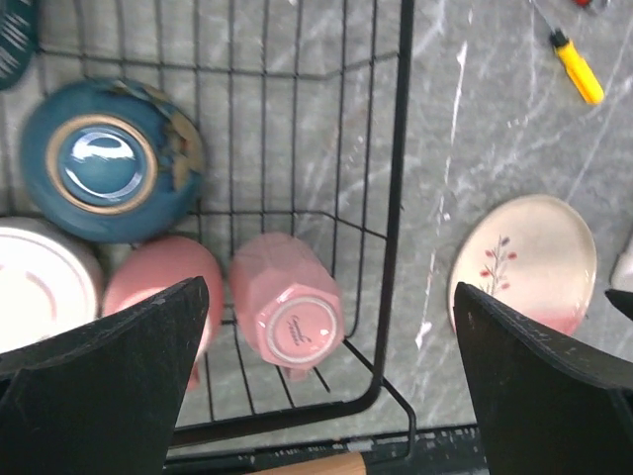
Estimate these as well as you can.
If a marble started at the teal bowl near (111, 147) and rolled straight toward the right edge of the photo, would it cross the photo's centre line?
yes
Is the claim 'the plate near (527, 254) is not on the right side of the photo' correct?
no
